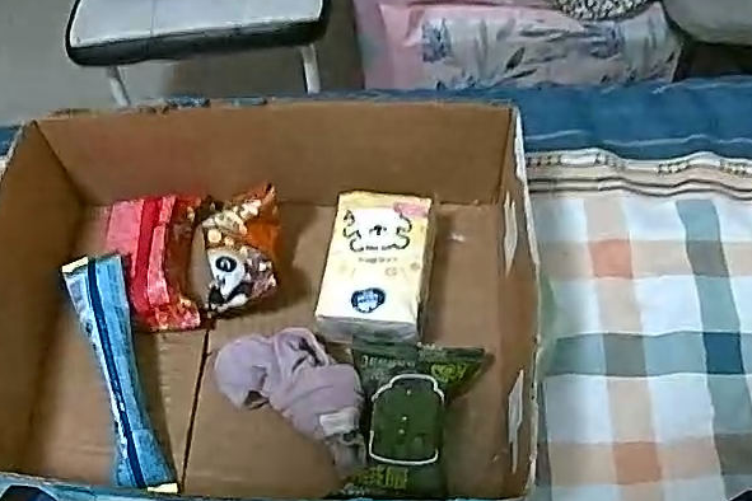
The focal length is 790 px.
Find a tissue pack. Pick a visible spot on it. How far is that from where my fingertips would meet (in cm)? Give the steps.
Where the fingertips would meet: pixel (395, 490), depth ~ 12.9 cm
Tissue pack: pixel (377, 266), depth ~ 50.4 cm
Ahead = object depth - fingertip depth = 50.4 - 12.9 = 37.5 cm
Right of the fingertips ~ -0.9 cm
Down from the fingertips ~ -4.2 cm
Total distance = sqrt(ahead**2 + right**2 + down**2) = sqrt(37.5**2 + (-0.9)**2 + (-4.2)**2) = 37.7 cm
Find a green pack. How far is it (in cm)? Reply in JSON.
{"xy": [415, 418], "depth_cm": 45.1}
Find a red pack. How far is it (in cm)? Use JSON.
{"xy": [154, 260], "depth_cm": 53.2}
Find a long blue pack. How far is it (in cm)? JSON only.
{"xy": [122, 374], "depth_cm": 48.8}
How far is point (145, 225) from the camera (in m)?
0.549
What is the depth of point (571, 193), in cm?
58.3
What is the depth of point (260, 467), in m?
0.494
